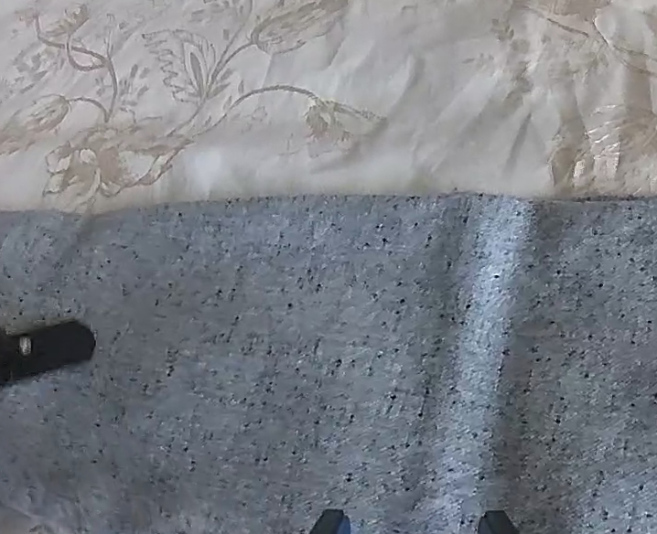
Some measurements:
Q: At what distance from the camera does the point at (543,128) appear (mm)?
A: about 263 mm
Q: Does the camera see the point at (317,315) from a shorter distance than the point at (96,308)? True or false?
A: true
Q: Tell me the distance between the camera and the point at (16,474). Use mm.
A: about 260 mm
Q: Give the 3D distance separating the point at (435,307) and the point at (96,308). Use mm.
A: about 149 mm
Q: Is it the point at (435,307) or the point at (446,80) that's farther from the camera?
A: the point at (446,80)
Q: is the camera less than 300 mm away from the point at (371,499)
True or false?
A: true
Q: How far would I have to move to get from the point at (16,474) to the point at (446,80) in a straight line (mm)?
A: about 250 mm
